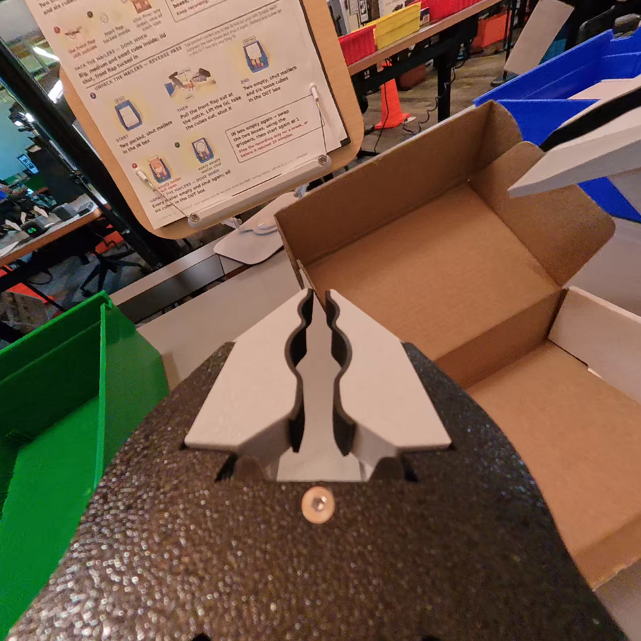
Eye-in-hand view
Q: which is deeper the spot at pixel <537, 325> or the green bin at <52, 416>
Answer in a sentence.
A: Comparing the spot at pixel <537, 325> with the green bin at <52, 416>, the object at greater depth is the green bin at <52, 416>.
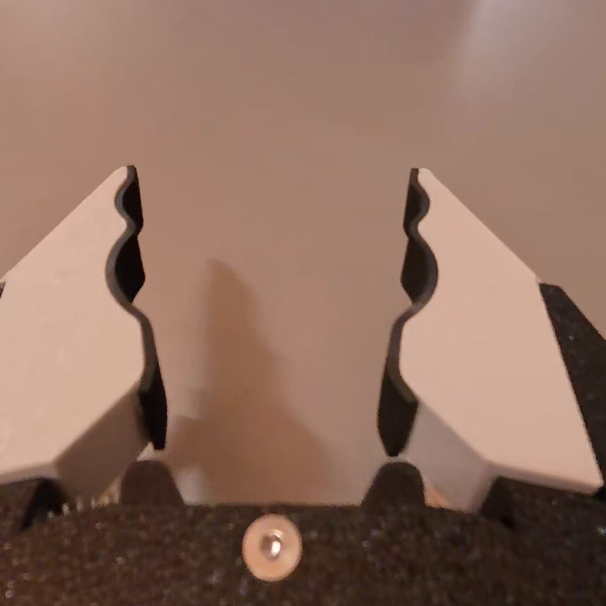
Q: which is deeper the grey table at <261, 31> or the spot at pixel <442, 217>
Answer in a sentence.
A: Comparing the grey table at <261, 31> with the spot at pixel <442, 217>, the object at greater depth is the grey table at <261, 31>.
